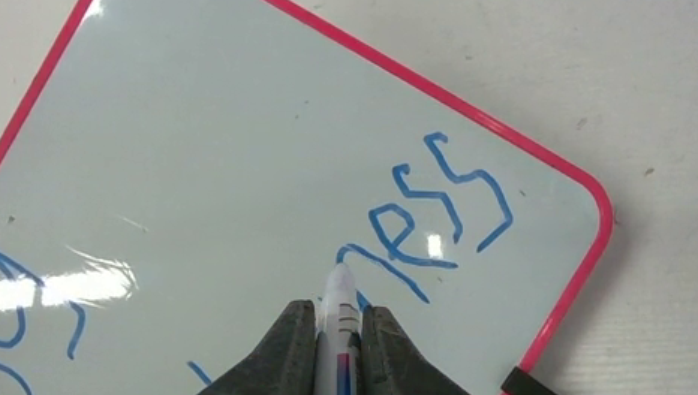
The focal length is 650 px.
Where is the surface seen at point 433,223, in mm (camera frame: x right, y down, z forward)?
(40, 13, 309)

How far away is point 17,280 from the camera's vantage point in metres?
0.320

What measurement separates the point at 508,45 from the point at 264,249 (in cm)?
19.7

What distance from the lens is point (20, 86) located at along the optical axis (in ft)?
2.205

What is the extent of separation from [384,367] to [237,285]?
0.220 metres

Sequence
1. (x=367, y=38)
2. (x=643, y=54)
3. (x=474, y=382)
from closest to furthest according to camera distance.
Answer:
1. (x=474, y=382)
2. (x=643, y=54)
3. (x=367, y=38)

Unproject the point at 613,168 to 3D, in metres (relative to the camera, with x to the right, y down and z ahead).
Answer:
(0.138, -0.015, 0.340)

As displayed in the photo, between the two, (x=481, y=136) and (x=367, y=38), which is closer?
(x=481, y=136)

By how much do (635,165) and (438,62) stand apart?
0.464 feet

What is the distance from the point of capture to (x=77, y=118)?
32.3cm

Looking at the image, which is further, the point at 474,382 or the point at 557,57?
the point at 557,57

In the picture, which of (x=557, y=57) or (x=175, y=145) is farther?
(x=557, y=57)

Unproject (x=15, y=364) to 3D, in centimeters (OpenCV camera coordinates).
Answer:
(-16.6, 8.3, 31.7)

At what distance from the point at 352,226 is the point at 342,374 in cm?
19.7

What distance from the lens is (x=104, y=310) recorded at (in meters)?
0.316

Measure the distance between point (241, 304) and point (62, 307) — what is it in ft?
0.296

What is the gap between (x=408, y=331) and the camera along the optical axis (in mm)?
306

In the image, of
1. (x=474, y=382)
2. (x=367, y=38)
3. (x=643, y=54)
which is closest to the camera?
(x=474, y=382)

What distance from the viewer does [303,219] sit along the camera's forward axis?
1.026 ft

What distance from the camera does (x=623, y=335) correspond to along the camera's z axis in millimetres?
310

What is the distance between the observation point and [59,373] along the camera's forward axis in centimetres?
31.6

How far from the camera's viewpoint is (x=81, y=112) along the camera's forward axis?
1.060ft

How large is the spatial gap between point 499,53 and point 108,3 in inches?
8.71
